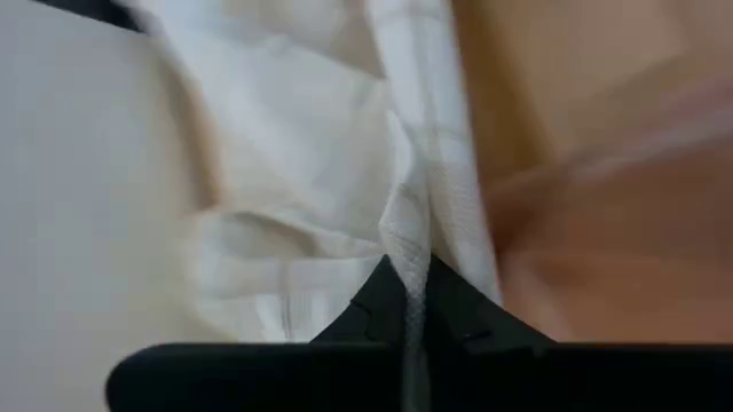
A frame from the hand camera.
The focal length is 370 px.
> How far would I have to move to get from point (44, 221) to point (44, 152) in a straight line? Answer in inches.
1.7 inches
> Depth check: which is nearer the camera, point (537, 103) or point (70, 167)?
point (537, 103)
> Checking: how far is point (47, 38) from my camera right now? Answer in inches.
9.7 inches
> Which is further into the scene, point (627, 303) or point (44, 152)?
point (44, 152)
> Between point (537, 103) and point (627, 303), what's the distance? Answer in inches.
3.4 inches
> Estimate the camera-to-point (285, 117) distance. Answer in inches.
8.9 inches
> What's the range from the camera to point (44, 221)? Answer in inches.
8.4 inches
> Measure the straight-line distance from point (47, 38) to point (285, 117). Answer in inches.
7.0 inches
